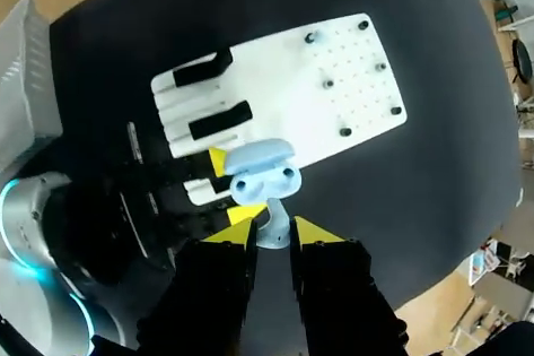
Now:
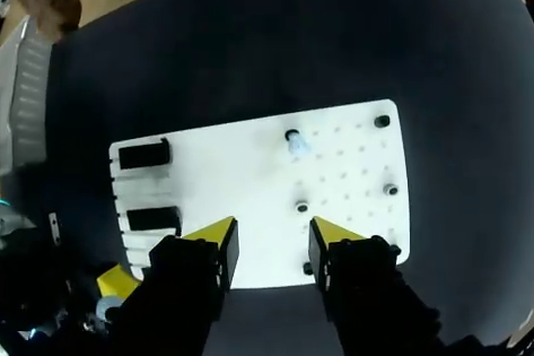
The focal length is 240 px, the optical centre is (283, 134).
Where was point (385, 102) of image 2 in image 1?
[362, 15]
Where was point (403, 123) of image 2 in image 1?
[376, 27]
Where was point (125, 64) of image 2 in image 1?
[154, 14]
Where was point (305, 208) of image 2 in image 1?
[331, 83]
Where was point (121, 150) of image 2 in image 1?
[175, 73]
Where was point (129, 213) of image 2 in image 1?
[191, 125]
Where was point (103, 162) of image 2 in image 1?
[143, 99]
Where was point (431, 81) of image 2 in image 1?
[388, 2]
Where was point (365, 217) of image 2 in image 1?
[369, 89]
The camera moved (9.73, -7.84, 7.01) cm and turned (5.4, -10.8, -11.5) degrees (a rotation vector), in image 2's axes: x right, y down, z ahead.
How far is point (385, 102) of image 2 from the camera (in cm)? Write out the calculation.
In image 1: (362, 15)
Lens distortion: too large to triangulate
Estimated depth ≈ 20.3 cm
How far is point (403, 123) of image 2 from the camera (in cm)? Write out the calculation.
In image 1: (376, 27)
Lens distortion: too large to triangulate
Estimated depth ≈ 20.7 cm
